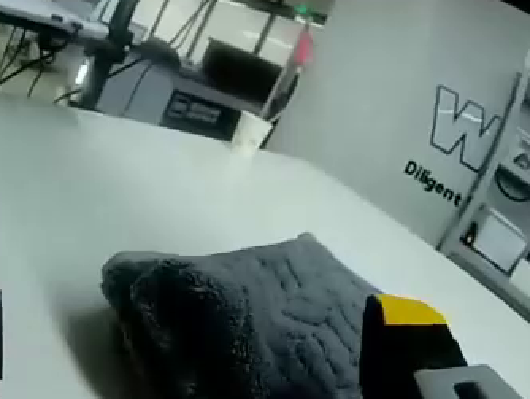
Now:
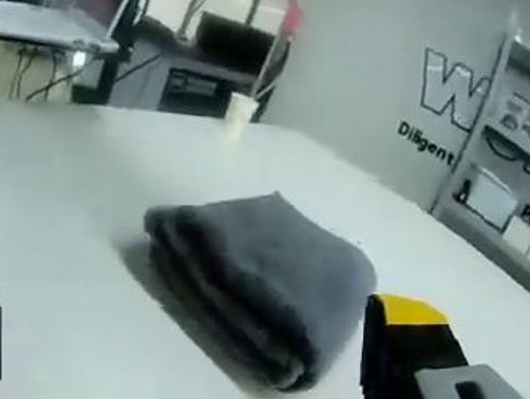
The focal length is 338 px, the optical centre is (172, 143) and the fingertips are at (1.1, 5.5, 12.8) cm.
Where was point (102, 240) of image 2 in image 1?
[36, 293]
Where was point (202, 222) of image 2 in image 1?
[205, 286]
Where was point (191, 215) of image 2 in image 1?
[184, 274]
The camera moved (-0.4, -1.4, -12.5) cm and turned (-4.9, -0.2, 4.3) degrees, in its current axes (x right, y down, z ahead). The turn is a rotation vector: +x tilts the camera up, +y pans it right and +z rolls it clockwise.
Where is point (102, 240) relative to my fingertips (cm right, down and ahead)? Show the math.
Same point in image 1: (36, 293)
Lens distortion: too large to triangulate
Depth ~ 29.5 cm
Right of the camera ~ -6.4 cm
Down from the camera ~ 8.9 cm
From the fingertips = (right, down, depth) - fingertips = (-6.4, 8.9, 29.5) - (1.1, 5.5, 12.8) = (-7.5, 3.4, 16.7) cm
Is that point where the fingertips would close? no
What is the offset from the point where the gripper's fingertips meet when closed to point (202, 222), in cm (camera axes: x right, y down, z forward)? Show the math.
Same point in image 1: (205, 286)
Lens distortion: too large to triangulate
Depth ~ 24.8 cm
Right of the camera = (x - centre x) * depth / focal length = (202 - 172) * 24.8 / 338 = 2.2 cm
Down from the camera = (y - centre y) * depth / focal length = (222 - 143) * 24.8 / 338 = 5.8 cm
From the fingertips = (right, down, depth) - fingertips = (2.2, 5.8, 24.8) - (1.1, 5.5, 12.8) = (1.1, 0.3, 12.0) cm
Is that point where the fingertips would close? no
